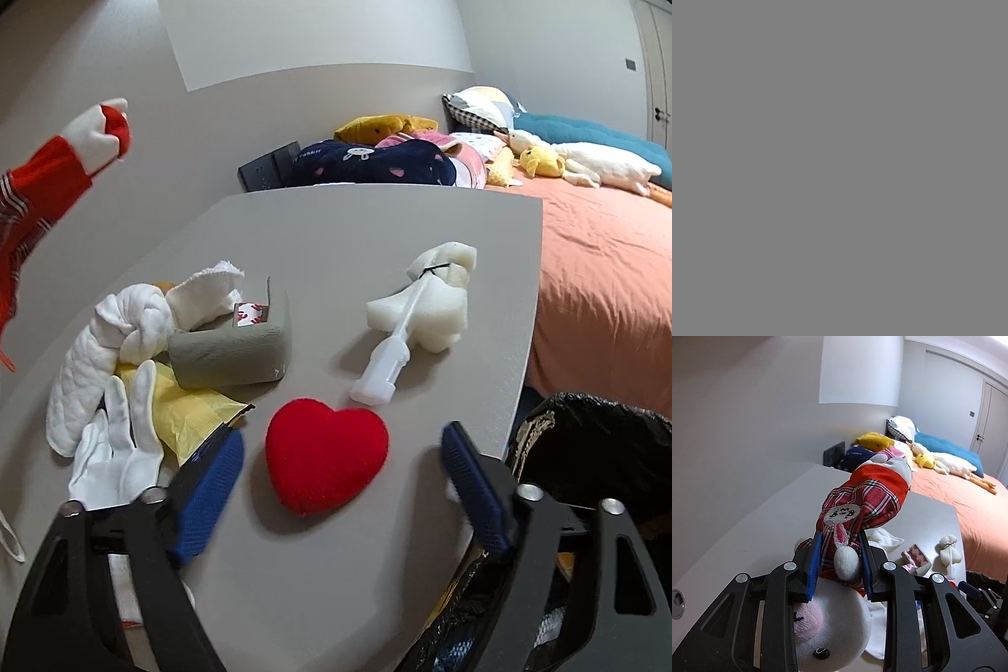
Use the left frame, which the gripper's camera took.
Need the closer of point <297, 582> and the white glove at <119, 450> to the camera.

Point <297, 582>

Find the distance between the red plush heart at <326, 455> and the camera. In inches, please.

4.2 inches

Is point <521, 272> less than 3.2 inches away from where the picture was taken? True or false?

False

